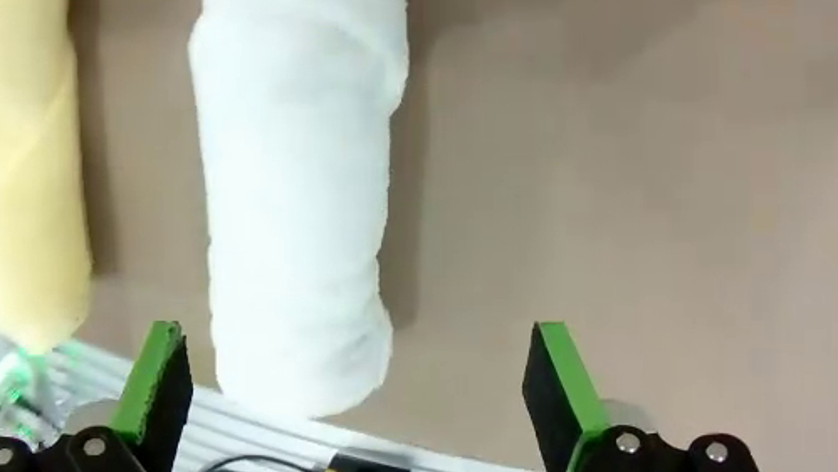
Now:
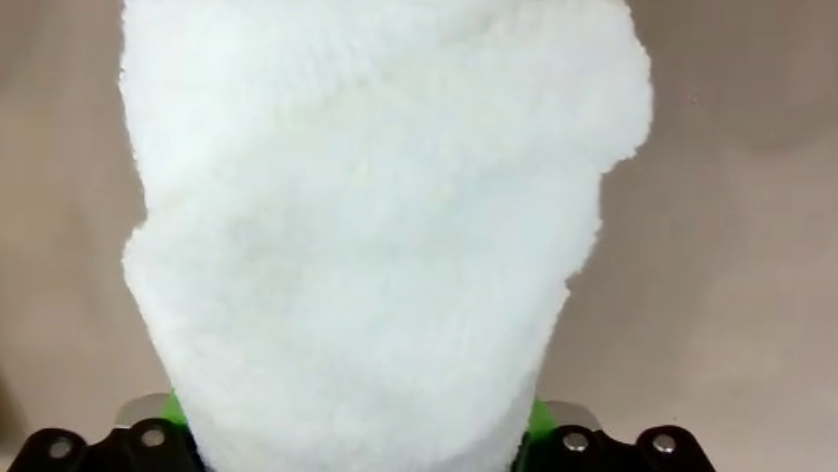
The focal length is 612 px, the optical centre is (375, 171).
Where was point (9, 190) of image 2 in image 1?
[142, 80]
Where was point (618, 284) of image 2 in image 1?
[460, 162]
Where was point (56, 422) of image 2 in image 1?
[137, 247]
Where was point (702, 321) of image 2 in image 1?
[531, 204]
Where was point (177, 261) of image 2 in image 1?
[193, 48]
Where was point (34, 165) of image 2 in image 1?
[158, 66]
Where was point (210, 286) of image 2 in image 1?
[201, 56]
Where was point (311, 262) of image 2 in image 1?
[232, 47]
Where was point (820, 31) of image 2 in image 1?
out of view
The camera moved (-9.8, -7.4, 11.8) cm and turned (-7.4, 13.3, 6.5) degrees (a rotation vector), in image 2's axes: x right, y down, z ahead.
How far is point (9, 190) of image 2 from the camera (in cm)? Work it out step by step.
Match in image 1: (142, 80)
Lens distortion: too large to triangulate
Estimated depth ≈ 15.1 cm
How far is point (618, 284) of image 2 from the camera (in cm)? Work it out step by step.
Match in image 1: (460, 162)
Lens distortion: too large to triangulate
Estimated depth ≈ 16.4 cm
